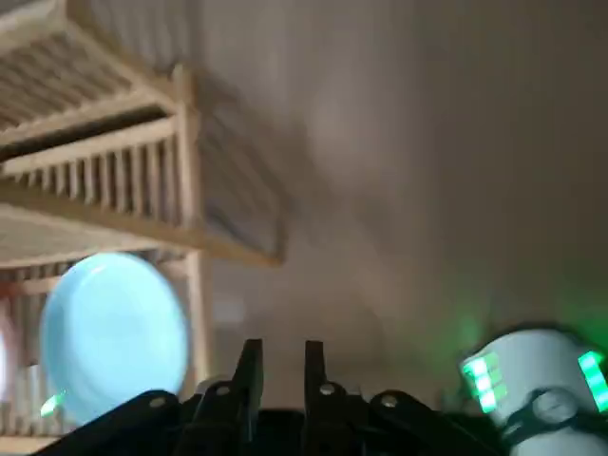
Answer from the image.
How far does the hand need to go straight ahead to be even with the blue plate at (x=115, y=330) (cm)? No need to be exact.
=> about 22 cm
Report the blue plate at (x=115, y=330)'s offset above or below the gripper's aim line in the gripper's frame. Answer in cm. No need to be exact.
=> 8 cm down
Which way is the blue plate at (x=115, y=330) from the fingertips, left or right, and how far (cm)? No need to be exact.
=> 19 cm to the left
